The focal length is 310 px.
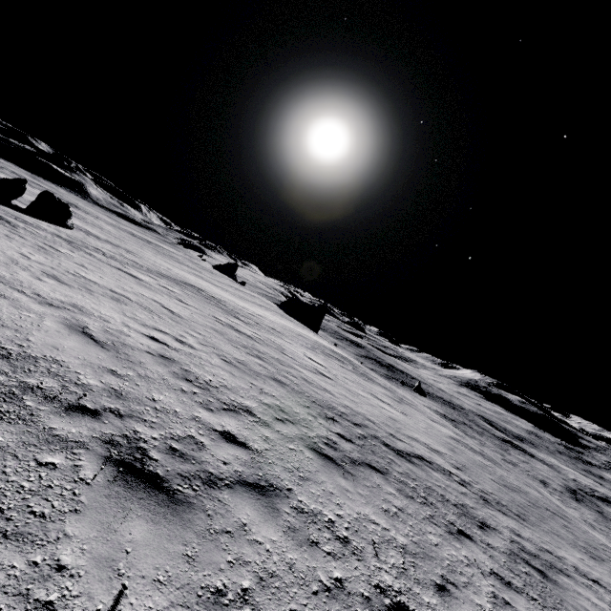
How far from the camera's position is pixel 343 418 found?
33.4 ft

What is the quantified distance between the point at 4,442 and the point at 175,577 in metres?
2.23

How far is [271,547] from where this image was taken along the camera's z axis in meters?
3.63

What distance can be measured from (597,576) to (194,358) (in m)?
13.8

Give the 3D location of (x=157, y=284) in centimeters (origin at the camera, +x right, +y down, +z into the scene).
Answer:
(-829, -115, 1706)

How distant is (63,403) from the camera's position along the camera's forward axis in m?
4.13

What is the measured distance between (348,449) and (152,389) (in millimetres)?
5036

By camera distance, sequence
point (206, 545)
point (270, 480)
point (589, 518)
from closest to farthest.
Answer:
point (206, 545) → point (270, 480) → point (589, 518)

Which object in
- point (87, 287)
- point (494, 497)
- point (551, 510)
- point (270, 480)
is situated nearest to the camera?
point (270, 480)

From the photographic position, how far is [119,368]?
574cm

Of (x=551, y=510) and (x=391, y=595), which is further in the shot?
(x=551, y=510)

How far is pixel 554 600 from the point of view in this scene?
6168 millimetres

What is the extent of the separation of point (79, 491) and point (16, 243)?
11666mm

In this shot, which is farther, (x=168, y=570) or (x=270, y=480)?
(x=270, y=480)

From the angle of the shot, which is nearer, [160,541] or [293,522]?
[160,541]

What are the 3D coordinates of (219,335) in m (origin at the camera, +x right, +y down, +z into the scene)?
(-3.52, 1.23, 12.46)

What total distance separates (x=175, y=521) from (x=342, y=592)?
6.88 feet

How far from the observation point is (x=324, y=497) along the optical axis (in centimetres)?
521

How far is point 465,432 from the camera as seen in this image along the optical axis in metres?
74.4

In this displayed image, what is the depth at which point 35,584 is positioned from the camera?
2.23 meters

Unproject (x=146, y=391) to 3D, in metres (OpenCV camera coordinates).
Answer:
(-2.84, 1.54, 5.46)

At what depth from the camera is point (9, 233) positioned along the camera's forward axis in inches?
462

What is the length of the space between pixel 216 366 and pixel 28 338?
421 cm
